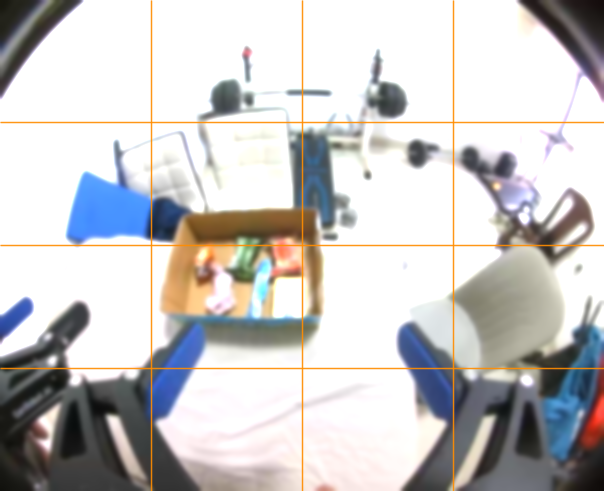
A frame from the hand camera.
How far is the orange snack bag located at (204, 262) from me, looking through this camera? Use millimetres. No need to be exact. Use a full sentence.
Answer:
Looking through the camera, the orange snack bag located at (204, 262) is about 519 millimetres away.
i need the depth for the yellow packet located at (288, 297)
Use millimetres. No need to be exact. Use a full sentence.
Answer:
From the look of it, the yellow packet located at (288, 297) is 477 millimetres from the camera.
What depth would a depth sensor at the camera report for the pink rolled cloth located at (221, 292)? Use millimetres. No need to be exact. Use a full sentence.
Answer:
The pink rolled cloth located at (221, 292) lies at roughly 489 millimetres from the camera.
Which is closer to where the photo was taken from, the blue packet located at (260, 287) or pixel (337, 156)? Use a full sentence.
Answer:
Measured from the camera, the closer of the blue packet located at (260, 287) and pixel (337, 156) is the blue packet located at (260, 287).
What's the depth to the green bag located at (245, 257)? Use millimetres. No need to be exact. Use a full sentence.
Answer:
From the lens, the green bag located at (245, 257) is about 531 millimetres away.
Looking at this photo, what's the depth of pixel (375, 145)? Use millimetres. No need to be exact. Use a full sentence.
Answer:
The distance from the camera to pixel (375, 145) is 2128 millimetres.
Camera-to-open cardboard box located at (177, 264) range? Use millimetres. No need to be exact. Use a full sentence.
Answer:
The open cardboard box located at (177, 264) sits 487 millimetres from the camera.
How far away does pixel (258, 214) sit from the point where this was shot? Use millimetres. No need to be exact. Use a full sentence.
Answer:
In this image, the depth of pixel (258, 214) is roughly 528 millimetres.
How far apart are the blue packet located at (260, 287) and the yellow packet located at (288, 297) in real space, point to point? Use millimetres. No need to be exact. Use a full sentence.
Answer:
In the real scene, the blue packet located at (260, 287) and the yellow packet located at (288, 297) are separated by 77 millimetres, point to point.
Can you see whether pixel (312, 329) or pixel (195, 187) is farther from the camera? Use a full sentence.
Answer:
Seen from the camera, of pixel (312, 329) and pixel (195, 187) the further one is pixel (195, 187).
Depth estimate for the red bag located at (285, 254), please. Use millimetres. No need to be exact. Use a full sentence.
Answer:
The red bag located at (285, 254) has a depth from the camera of 545 millimetres.
